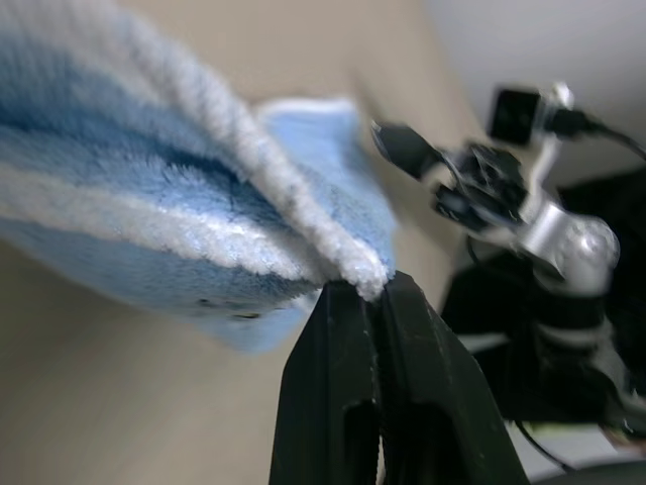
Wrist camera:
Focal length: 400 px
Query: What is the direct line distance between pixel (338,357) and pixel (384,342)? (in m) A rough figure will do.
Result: 0.01 m
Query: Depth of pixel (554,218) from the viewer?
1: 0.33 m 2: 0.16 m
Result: 1: 0.33 m
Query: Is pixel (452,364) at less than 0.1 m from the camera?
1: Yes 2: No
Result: 1: Yes
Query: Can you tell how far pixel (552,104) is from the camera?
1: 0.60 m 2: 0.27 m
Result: 2: 0.27 m
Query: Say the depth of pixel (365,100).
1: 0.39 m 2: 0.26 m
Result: 1: 0.39 m
